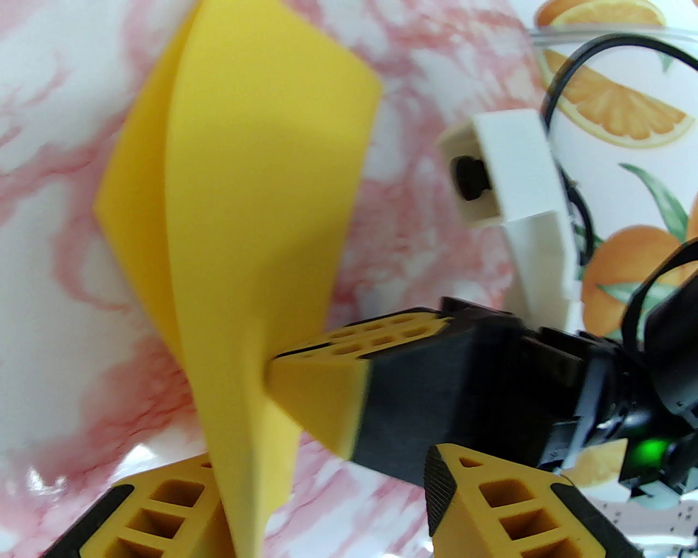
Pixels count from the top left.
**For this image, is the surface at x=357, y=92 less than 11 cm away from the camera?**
No

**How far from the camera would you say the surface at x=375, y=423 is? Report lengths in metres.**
The depth is 0.106 m.

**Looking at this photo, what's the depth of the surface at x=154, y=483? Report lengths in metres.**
0.064 m from the camera.

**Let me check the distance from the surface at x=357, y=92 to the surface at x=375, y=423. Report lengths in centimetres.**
About 13.8 cm apart.

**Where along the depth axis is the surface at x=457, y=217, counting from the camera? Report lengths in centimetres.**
Maybe 23.5 cm.

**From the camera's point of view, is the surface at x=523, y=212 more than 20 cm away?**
No

